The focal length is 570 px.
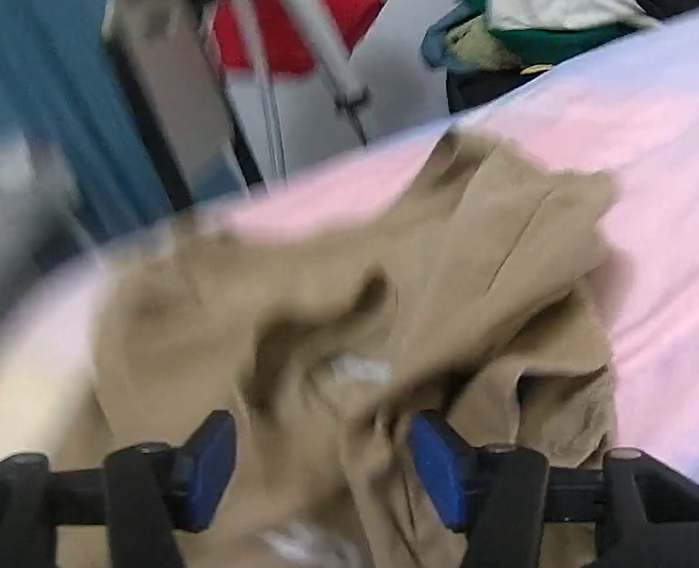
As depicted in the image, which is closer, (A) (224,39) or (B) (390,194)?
(B) (390,194)

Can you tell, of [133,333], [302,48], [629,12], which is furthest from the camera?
[302,48]

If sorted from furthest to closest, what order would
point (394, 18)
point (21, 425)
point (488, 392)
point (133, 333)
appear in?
point (394, 18)
point (21, 425)
point (133, 333)
point (488, 392)

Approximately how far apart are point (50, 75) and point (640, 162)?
77.78 inches

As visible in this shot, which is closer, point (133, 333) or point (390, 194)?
point (133, 333)

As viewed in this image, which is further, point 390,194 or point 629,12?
point 629,12

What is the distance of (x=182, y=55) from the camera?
1.10 meters

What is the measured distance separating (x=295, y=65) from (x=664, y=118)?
107.4cm

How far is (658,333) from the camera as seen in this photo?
20.0 centimetres

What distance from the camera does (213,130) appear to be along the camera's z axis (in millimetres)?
1197

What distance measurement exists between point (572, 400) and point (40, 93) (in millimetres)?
2089

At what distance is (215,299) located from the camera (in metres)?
0.33

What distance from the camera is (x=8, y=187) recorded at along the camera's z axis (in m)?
1.54

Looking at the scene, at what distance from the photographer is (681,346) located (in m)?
0.19

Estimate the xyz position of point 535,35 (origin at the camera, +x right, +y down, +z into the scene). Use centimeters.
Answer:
(36.9, -48.9, 101.8)

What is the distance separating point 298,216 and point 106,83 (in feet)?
5.27

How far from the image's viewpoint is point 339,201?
1.444ft

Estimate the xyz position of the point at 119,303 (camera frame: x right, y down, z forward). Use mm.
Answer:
(-147, 12, 348)

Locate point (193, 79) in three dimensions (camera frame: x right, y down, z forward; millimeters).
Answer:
(-325, -433, 1129)

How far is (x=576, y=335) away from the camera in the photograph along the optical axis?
17.1 cm

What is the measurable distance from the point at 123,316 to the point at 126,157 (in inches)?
66.69

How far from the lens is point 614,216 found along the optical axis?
27.4cm

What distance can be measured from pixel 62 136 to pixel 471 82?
1.42 m
